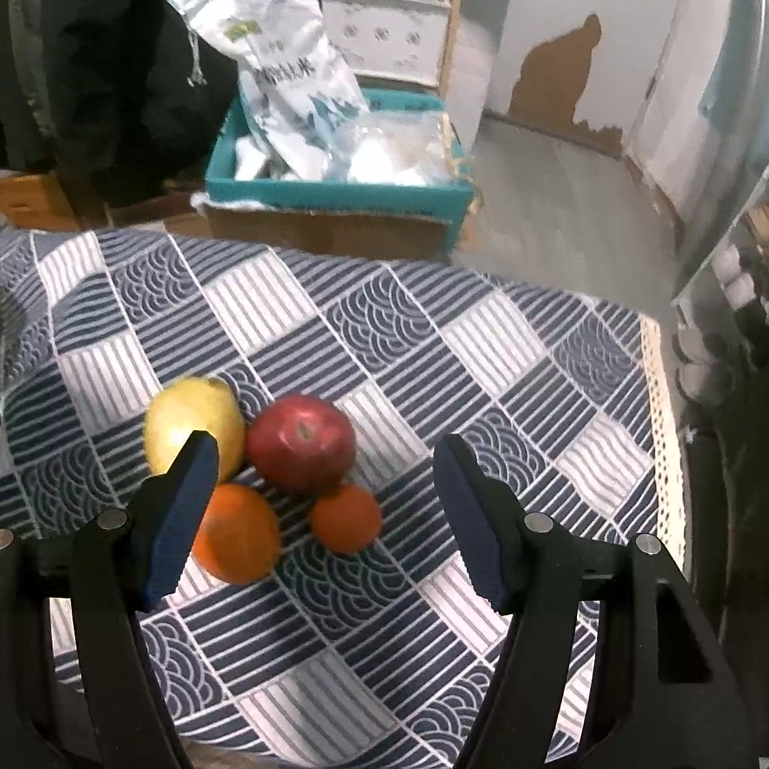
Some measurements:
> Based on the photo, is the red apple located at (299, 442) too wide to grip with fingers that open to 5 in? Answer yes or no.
no
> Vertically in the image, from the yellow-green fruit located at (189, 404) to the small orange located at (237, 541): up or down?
down
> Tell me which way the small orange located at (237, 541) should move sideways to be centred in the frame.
right
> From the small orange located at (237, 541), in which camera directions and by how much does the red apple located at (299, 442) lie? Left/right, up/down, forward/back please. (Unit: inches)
right: 1.4 in; up: 2.0 in; forward: 1.4 in
